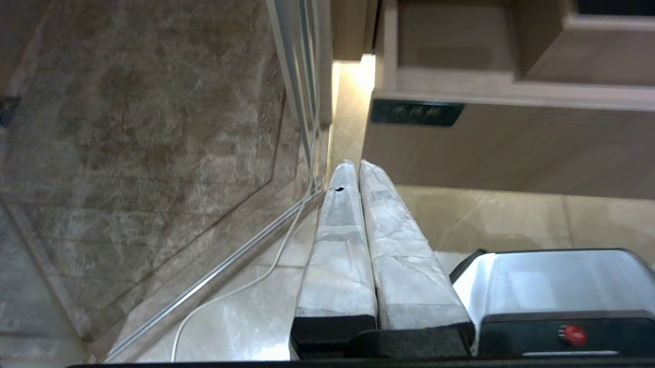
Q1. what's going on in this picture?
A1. a gripper with two pale wrapped fingers is in front of an open wooden drawer, with a white cord on the left and a silver and black object with a red knob on the right.

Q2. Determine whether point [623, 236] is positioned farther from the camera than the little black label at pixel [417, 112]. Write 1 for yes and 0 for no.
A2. 1

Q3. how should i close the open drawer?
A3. push its front panel gently inward

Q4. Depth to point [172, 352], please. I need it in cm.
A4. Approximately 57.6 centimetres.

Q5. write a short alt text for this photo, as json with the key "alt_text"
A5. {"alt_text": "two pale wrapped gripper fingers pointing toward an open drawer, with a silver and black object on the right"}

